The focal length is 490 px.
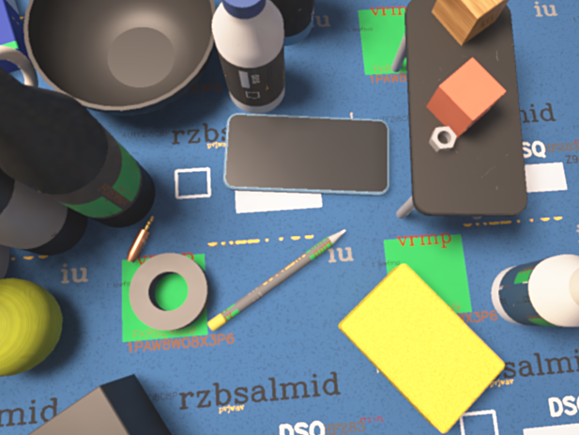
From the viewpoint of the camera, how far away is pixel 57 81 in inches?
16.49

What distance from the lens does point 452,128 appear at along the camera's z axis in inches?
14.17

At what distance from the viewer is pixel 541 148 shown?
0.448m

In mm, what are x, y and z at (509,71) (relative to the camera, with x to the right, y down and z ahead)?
(171, -113, 376)

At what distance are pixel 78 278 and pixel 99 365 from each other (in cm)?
7.5

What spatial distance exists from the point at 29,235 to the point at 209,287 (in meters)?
0.139

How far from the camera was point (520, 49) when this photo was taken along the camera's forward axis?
469 mm

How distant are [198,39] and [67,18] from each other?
11.4cm

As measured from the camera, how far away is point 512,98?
37.1cm

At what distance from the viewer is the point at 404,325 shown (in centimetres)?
37.9

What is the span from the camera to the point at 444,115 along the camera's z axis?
357mm

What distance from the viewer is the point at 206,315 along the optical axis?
1.377 ft

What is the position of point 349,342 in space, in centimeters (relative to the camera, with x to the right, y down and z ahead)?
(5.1, 10.6, 41.4)

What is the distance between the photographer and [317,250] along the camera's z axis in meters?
0.421

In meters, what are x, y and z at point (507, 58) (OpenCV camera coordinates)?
(0.170, -0.124, 0.378)
